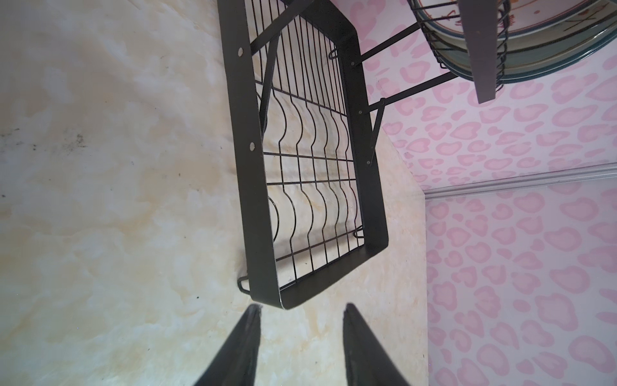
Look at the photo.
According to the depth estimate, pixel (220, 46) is 27 cm from the camera.
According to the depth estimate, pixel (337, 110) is 46 cm from the camera.
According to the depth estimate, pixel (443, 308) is 76 cm from the camera.
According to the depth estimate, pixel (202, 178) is 24 cm from the camera.
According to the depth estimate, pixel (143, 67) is 21 cm from the camera.
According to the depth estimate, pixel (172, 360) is 20 cm from the camera.
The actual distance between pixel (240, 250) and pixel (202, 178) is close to 9 cm.
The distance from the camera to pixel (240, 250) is 26 cm.
